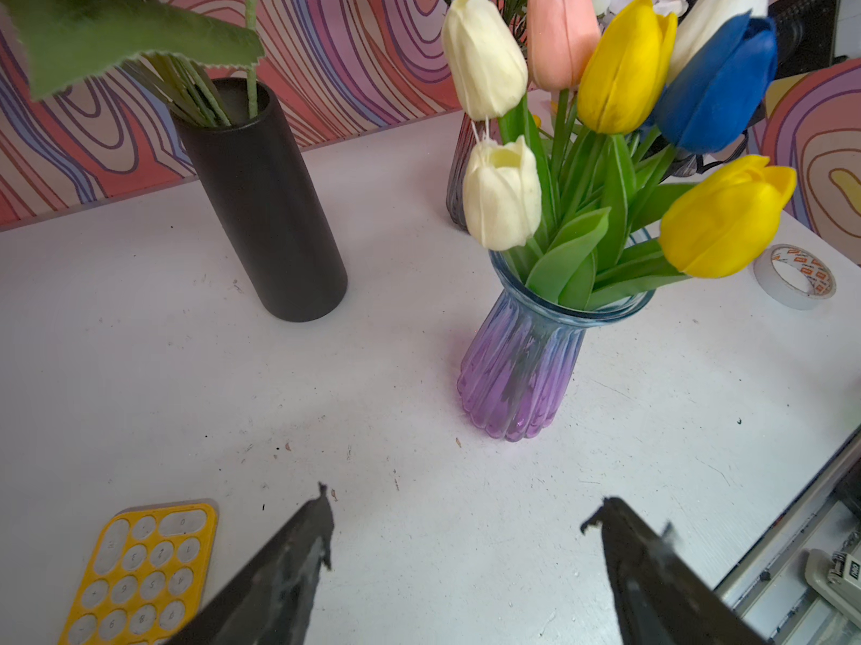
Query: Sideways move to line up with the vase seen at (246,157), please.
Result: Just about 16 centimeters to the left.
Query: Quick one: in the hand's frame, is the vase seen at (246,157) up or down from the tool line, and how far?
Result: For the arm to point straight at the vase seen at (246,157), its up/down shift in the end effector's frame is 7 centimeters up.
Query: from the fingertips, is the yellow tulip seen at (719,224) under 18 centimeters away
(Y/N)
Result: Y
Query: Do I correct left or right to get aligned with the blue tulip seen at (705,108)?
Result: Easy: right.
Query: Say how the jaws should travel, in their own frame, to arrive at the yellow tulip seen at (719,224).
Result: It's 9 centimeters to the right, 6 centimeters up and 7 centimeters forward.
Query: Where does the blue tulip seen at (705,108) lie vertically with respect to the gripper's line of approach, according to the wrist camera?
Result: Target offset 9 centimeters up.
